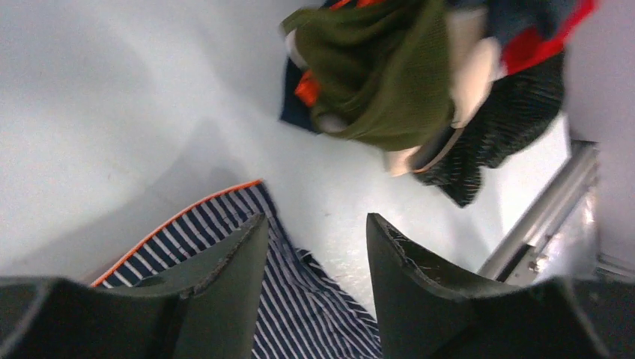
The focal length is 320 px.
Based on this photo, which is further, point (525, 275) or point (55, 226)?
point (525, 275)

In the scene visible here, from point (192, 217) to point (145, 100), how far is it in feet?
0.241

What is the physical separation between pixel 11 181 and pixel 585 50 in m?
0.603

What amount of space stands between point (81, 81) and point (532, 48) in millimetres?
315

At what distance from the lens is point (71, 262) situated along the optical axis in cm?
17.4

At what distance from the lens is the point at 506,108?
0.922 ft

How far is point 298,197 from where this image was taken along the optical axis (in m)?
0.243

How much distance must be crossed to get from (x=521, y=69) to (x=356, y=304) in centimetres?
25.0

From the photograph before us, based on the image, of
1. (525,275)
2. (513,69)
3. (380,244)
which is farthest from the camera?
(525,275)

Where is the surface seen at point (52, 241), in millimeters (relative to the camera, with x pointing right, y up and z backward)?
(-140, -32, -167)

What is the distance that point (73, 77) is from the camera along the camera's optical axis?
15.8 cm

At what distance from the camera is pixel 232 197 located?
212 mm

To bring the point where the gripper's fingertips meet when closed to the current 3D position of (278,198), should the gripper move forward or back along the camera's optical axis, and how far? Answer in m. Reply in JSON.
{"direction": "forward", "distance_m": 0.084}

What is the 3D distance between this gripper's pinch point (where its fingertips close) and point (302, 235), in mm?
106

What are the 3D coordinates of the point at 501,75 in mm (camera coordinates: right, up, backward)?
(154, 89, -272)

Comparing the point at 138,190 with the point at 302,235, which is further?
the point at 302,235

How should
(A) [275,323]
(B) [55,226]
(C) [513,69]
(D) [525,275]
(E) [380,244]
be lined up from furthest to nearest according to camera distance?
(D) [525,275] → (C) [513,69] → (A) [275,323] → (B) [55,226] → (E) [380,244]

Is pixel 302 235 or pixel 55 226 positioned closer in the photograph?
pixel 55 226

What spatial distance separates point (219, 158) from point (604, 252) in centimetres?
77.0

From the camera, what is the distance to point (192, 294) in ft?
0.203

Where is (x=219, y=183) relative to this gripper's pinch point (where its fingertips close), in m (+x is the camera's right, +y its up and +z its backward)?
(-0.064, 0.017, -0.059)

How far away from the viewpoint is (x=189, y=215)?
20.1cm

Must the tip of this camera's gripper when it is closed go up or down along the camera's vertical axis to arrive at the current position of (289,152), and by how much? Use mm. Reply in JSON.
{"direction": "up", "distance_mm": 38}

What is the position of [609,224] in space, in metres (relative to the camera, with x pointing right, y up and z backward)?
(0.531, -0.081, -0.585)

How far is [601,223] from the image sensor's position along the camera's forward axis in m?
0.595

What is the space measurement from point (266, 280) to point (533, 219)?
40.2cm

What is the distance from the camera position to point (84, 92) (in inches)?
6.37
